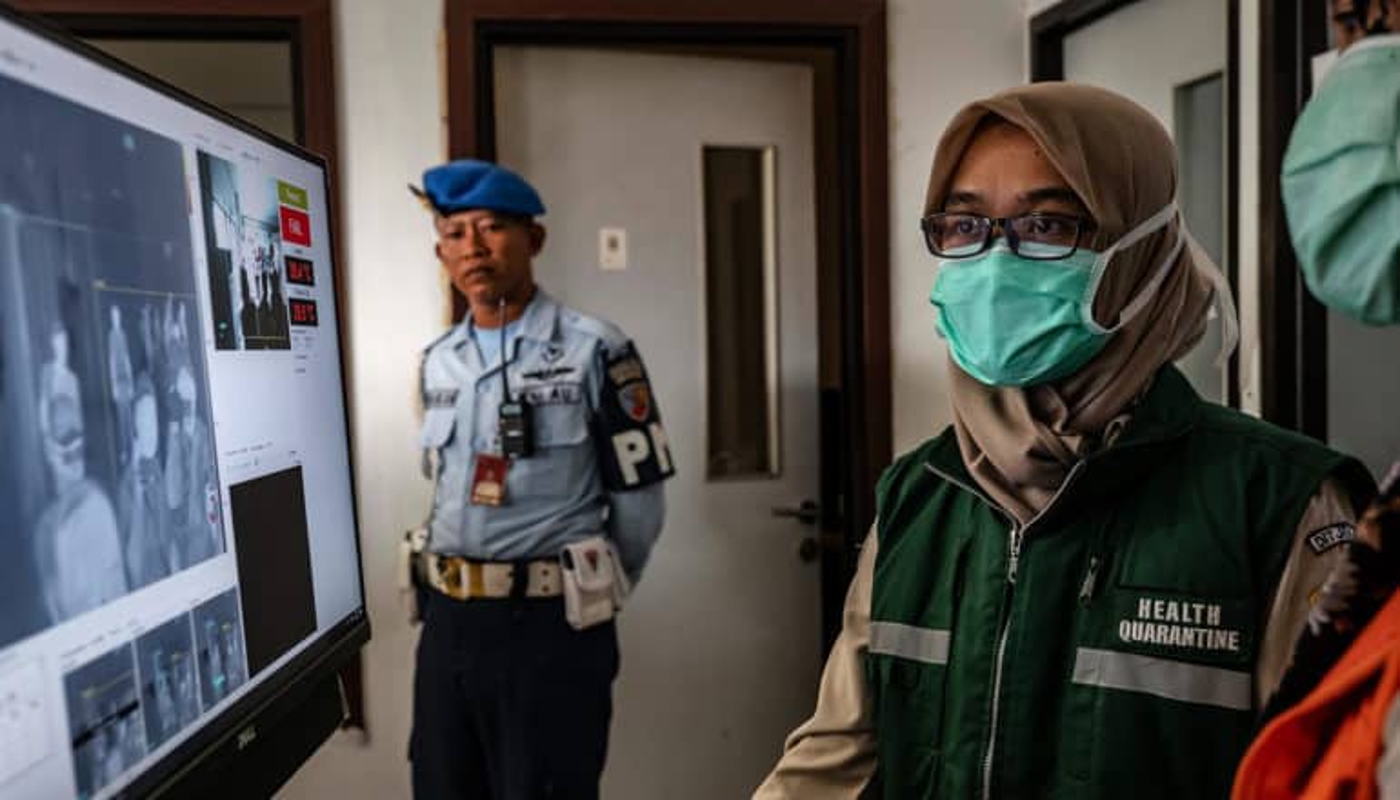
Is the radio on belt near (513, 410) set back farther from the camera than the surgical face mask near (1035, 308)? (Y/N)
Y.
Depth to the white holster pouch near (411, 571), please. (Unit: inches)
Roughly 79.3 inches.
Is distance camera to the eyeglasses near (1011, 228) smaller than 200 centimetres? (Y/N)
Y.
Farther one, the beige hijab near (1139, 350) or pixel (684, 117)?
Pixel (684, 117) is the more distant one.
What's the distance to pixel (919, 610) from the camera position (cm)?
Approximately 117.2 centimetres.
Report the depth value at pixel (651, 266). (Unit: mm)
2298 millimetres, roughly.
